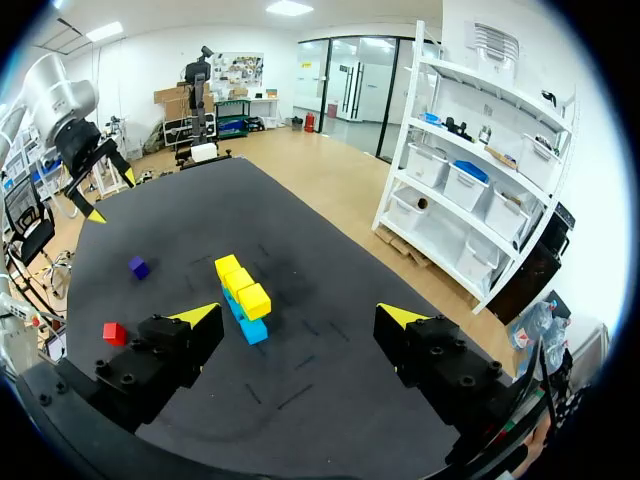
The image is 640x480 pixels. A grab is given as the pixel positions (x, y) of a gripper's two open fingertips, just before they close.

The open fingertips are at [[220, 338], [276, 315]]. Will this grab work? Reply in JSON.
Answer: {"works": false, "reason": "off_balance"}

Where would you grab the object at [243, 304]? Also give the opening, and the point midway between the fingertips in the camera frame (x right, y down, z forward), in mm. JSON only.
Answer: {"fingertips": [[220, 300], [262, 283]], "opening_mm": 65, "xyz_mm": [-90, 83, 277]}

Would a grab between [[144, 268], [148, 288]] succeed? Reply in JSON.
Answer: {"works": false, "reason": "finger_hits_object"}

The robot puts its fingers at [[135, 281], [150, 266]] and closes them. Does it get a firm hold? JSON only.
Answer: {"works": true}

